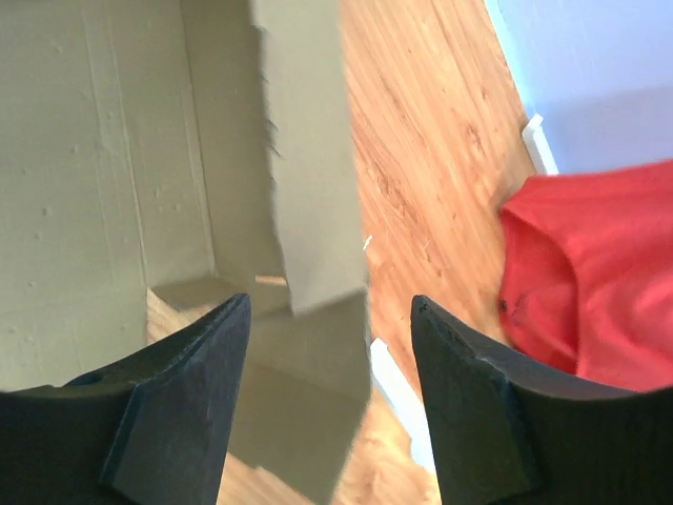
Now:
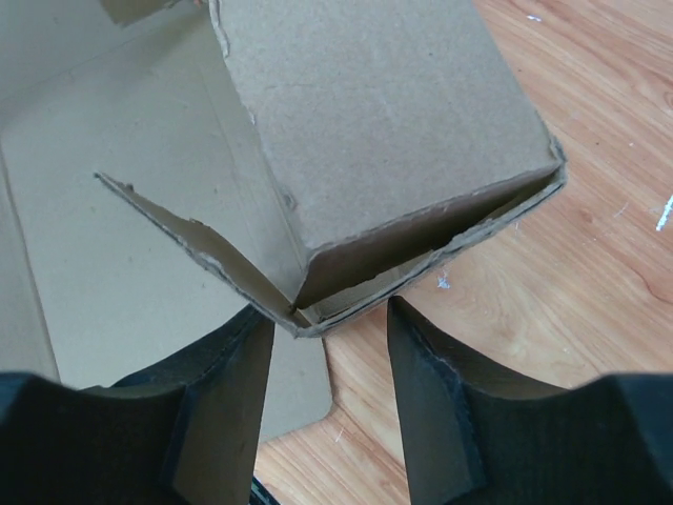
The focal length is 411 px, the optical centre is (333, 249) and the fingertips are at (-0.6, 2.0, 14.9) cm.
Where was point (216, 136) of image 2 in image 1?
[86, 97]
